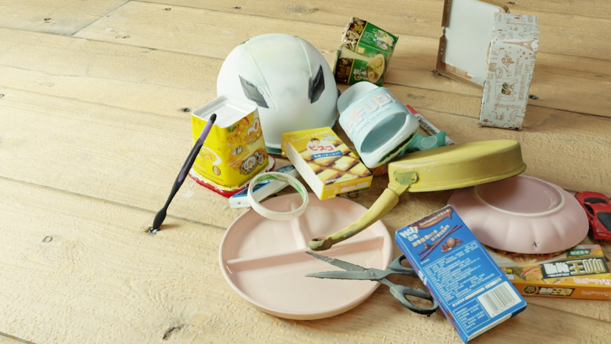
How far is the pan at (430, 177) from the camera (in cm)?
82.0
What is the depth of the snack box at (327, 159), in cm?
90.9
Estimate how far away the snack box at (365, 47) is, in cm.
120.4
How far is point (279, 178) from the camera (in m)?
0.834
